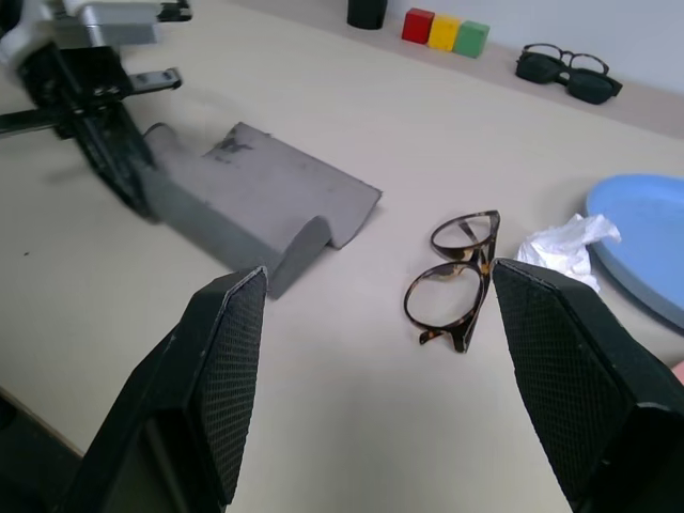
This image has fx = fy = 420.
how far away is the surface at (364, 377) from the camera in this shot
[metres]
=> 0.225m
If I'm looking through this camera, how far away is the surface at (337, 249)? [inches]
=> 11.5in
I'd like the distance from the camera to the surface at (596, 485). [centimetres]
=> 6.3cm
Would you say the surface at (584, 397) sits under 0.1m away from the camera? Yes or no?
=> Yes
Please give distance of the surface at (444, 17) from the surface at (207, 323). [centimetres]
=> 71.7cm
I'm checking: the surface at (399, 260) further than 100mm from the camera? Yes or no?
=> Yes
